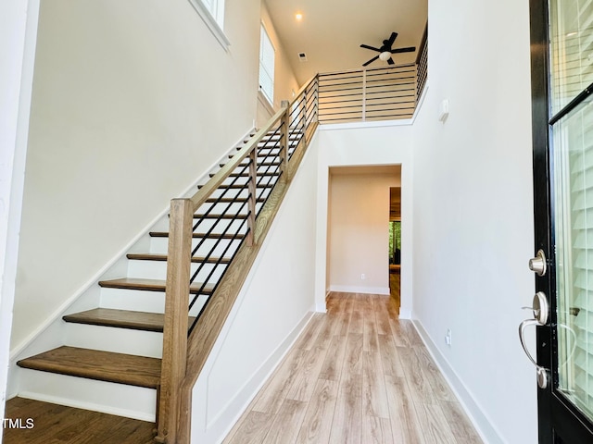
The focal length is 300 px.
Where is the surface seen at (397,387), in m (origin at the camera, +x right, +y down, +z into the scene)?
(0.74, 1.20, 2.15)

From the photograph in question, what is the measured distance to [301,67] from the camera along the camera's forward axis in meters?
7.39

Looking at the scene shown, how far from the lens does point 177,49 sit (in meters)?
2.91

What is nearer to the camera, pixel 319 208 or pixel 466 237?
pixel 466 237

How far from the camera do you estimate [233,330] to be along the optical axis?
1.70m

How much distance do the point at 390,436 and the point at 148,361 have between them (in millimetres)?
1384

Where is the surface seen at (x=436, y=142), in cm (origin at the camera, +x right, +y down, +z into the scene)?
(133, -75, 279)

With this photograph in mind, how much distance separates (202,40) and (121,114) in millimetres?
1689

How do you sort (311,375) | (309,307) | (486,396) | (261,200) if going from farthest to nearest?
(309,307)
(261,200)
(311,375)
(486,396)

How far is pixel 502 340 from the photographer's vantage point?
1.42 m

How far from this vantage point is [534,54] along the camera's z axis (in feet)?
2.86

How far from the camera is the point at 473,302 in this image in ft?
5.93

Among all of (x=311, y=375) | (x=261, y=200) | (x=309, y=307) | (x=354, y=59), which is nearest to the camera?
(x=311, y=375)

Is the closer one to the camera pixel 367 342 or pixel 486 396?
pixel 486 396

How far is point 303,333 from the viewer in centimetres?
334

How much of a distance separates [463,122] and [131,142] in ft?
8.15

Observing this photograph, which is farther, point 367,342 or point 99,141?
point 367,342

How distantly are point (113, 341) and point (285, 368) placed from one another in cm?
130

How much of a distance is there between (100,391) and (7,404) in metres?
0.46

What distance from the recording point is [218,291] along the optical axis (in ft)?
5.30

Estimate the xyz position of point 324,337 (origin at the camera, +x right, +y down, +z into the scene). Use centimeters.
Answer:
(31, 126, 323)

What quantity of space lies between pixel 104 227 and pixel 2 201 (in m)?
1.95

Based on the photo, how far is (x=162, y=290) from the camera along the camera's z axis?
193 cm
